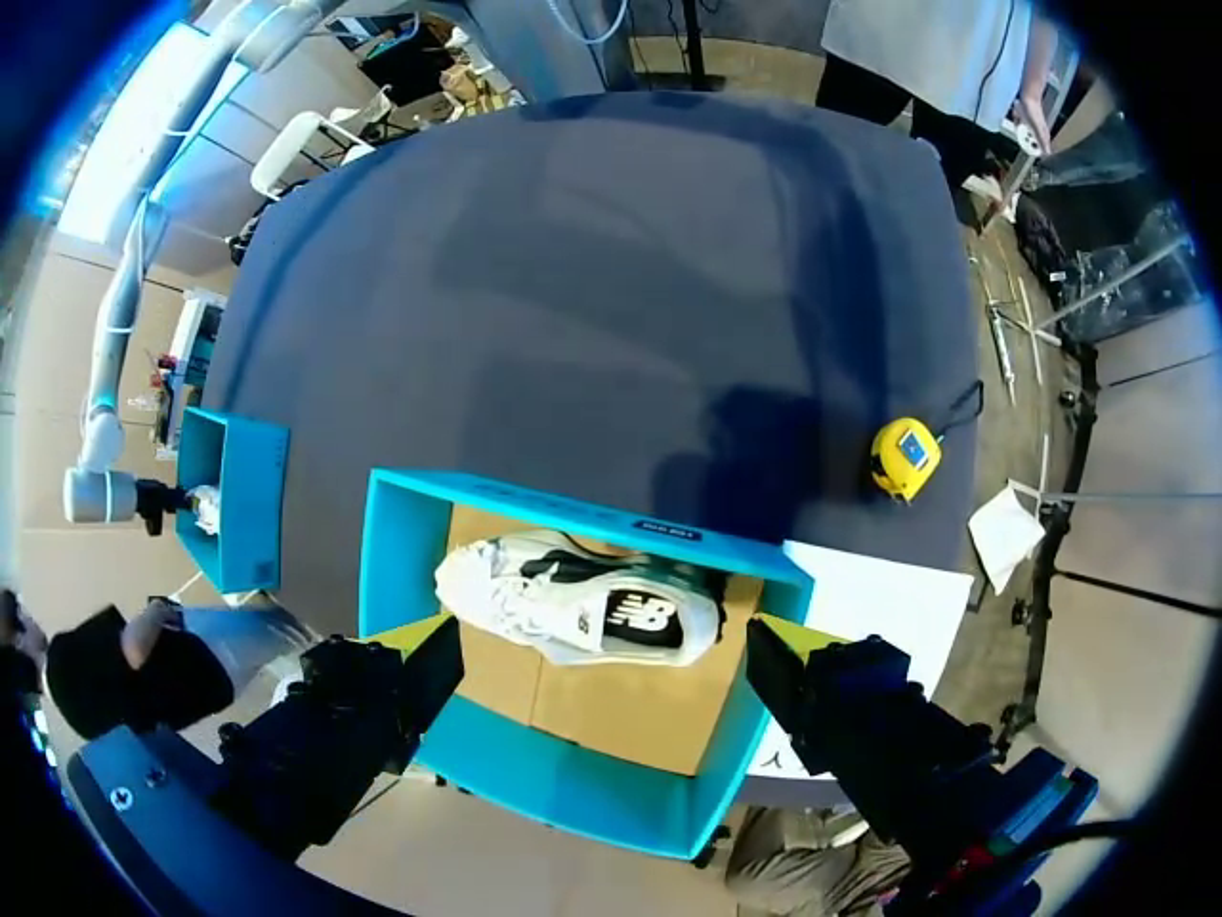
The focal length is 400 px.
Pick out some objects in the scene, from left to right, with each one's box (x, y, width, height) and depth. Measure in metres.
- blue box: [359, 470, 454, 390], 0.332 m
- white sneaker: [435, 529, 287, 138], 0.333 m
- white paper sheet: [748, 543, 226, 236], 0.324 m
- yellow tape measure: [871, 380, 112, 122], 0.297 m

